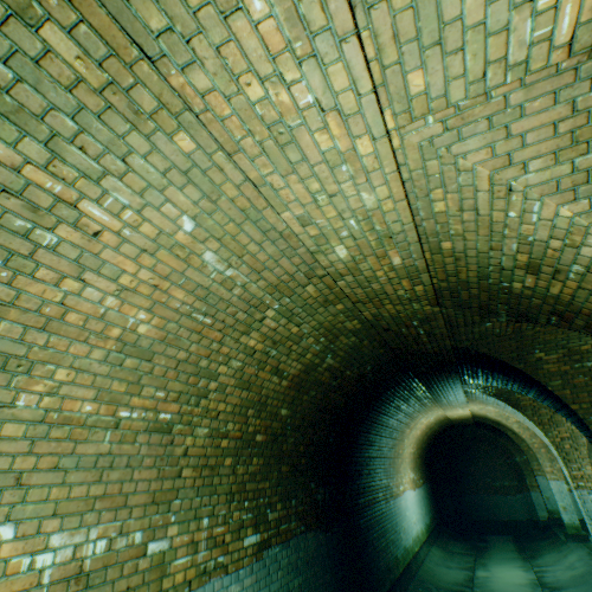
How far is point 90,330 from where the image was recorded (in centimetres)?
246

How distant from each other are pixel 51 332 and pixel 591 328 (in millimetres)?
4596

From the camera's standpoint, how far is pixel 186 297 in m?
2.94

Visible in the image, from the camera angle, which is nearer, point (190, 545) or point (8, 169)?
point (8, 169)

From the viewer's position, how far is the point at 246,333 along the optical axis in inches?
149

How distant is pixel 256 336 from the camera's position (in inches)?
155

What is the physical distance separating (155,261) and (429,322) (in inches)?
144

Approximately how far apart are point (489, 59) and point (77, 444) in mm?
3371

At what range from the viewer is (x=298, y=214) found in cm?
260

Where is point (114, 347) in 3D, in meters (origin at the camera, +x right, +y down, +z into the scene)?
(-1.32, 0.37, 2.66)

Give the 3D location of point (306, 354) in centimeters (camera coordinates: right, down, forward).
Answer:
(11, 74, 494)

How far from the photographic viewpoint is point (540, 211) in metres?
2.60

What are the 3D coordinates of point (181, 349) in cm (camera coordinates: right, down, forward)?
(-99, 46, 322)

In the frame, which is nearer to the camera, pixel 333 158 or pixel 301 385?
pixel 333 158

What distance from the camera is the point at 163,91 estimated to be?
1.74 m

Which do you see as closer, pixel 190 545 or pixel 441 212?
pixel 441 212

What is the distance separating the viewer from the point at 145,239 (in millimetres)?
2368

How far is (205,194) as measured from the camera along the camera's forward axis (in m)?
2.35

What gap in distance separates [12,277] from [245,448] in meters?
3.39

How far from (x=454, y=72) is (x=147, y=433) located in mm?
3305

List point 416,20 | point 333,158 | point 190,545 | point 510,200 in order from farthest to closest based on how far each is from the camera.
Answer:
point 190,545, point 510,200, point 333,158, point 416,20

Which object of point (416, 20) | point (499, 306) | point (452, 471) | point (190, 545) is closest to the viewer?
point (416, 20)

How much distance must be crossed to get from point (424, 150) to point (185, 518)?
3.69 metres
